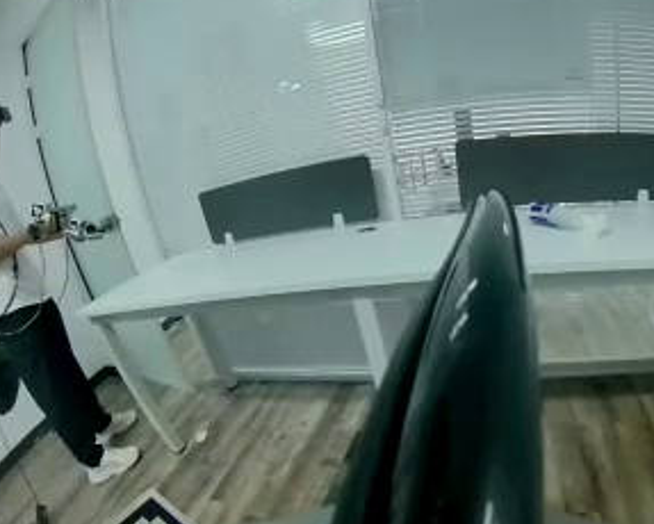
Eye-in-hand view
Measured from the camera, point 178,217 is 1.696 m away.
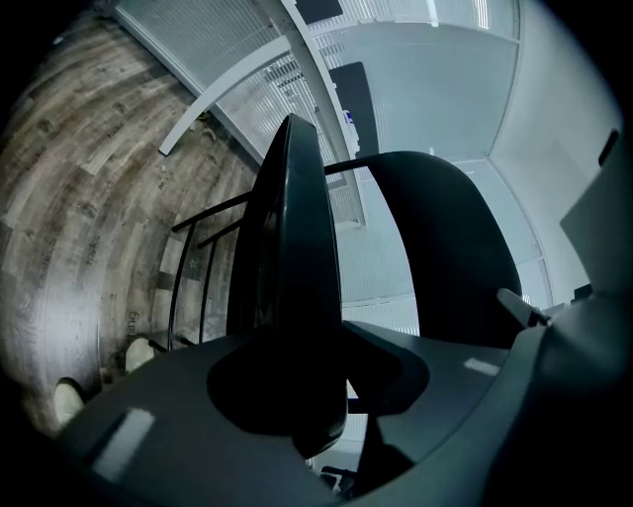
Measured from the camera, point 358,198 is 0.832 m away.
